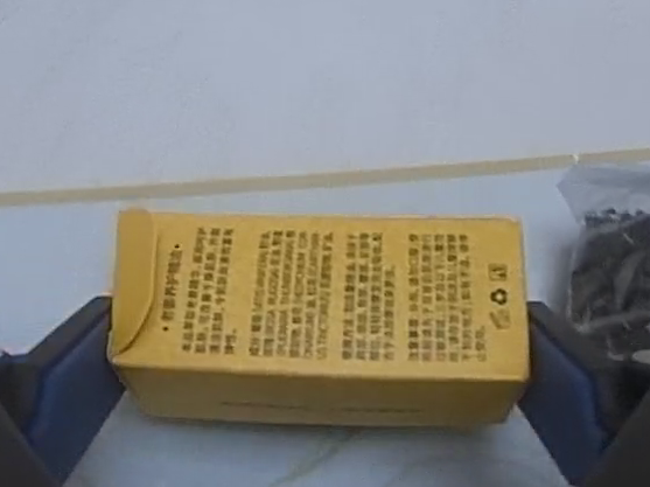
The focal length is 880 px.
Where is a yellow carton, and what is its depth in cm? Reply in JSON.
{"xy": [261, 320], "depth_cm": 13.9}
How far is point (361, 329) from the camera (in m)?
0.138
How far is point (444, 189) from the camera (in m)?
0.209
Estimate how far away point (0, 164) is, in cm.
20.6
